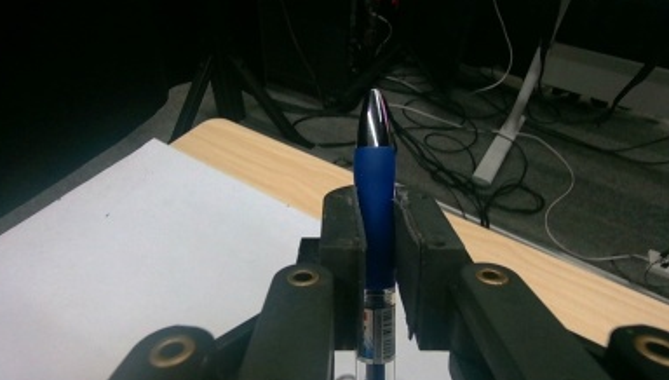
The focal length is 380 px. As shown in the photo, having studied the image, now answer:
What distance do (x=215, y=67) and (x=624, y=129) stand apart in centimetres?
167.5

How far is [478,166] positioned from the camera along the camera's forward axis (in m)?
1.361

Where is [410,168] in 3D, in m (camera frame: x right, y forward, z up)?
(0.281, 1.397, 0.080)

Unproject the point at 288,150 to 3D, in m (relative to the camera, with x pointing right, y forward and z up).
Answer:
(-0.058, 0.482, 0.049)

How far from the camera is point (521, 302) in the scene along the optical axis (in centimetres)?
6.1

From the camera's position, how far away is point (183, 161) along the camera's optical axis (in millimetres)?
433

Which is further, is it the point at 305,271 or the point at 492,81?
the point at 492,81

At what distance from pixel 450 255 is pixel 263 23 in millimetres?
1470

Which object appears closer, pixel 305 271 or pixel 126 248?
pixel 305 271

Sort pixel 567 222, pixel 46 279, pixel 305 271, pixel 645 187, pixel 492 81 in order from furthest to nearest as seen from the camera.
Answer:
pixel 492 81 → pixel 645 187 → pixel 567 222 → pixel 46 279 → pixel 305 271

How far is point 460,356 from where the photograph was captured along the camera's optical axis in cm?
6.9

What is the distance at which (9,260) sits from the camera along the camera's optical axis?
0.334 m

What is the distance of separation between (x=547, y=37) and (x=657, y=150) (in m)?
0.767

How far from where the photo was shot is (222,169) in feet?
1.487

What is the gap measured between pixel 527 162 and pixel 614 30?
0.495 metres

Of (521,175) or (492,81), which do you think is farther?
(492,81)

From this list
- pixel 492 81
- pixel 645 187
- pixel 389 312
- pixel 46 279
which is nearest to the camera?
pixel 389 312

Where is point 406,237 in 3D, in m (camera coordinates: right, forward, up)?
(0.016, 0.084, -0.011)

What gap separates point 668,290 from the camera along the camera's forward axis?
105.1 cm

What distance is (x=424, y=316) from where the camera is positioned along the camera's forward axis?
76 millimetres

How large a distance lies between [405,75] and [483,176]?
76.6cm

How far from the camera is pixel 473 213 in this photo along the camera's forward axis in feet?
4.079

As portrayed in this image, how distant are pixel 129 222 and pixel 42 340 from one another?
0.391 ft
